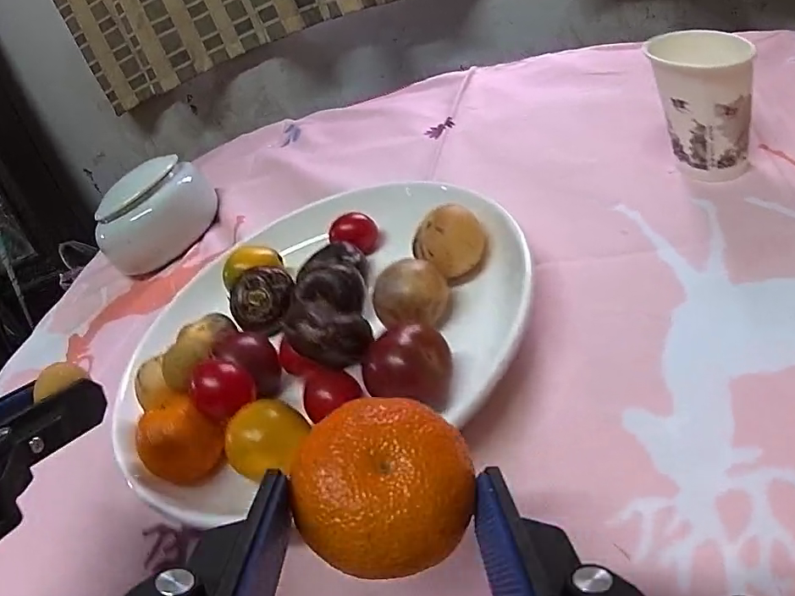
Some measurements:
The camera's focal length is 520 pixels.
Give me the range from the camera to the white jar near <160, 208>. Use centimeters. approximately 46.2 centimeters
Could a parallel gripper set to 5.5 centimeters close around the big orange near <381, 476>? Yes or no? yes
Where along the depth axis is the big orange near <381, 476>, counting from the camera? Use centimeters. approximately 11.3 centimeters
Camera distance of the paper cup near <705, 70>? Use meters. approximately 0.214 meters
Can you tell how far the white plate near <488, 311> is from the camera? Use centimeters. approximately 26.1 centimeters
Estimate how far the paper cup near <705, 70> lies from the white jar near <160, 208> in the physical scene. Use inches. approximately 18.4 inches
